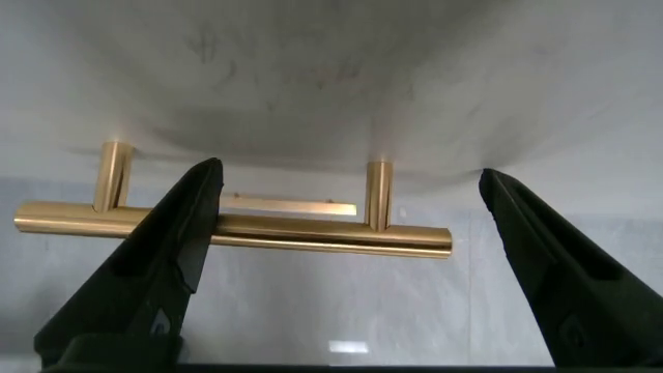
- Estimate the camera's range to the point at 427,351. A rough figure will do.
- 0.52 m
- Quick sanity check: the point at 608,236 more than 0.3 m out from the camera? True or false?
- true
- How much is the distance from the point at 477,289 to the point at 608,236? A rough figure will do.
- 0.25 m
